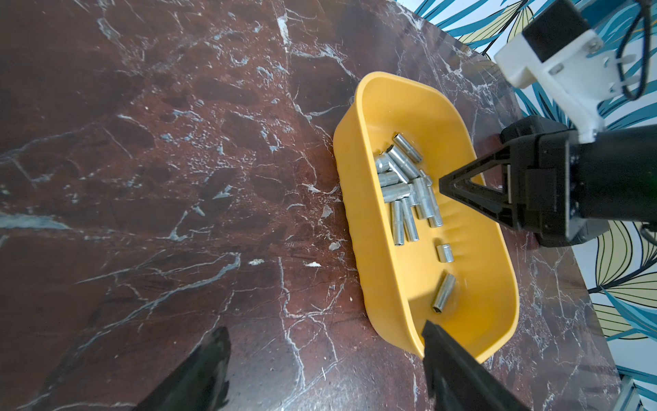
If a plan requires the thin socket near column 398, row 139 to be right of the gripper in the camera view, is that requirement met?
yes
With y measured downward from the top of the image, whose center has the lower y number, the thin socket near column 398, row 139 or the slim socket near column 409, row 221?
the thin socket
